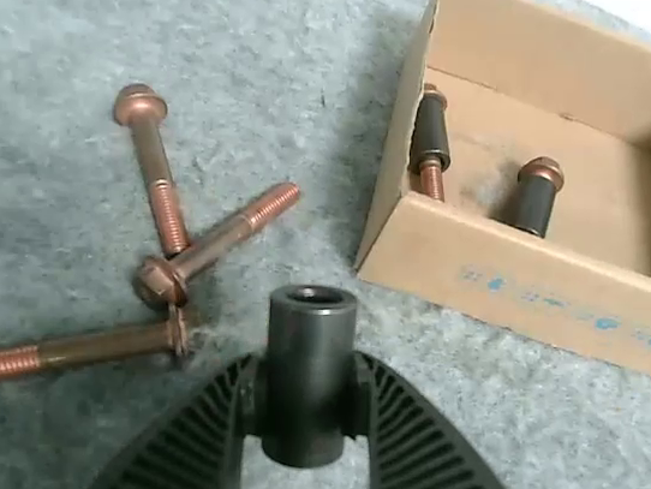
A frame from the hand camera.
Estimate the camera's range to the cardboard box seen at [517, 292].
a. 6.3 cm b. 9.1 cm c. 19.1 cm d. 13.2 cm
c
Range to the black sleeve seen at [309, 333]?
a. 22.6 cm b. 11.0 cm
b
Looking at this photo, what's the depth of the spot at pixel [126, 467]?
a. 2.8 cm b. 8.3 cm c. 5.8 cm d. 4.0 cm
b
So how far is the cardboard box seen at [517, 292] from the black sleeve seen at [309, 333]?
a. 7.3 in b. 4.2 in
b
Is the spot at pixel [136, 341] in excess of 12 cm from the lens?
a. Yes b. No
a
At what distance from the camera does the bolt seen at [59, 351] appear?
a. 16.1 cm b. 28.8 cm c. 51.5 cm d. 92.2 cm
a
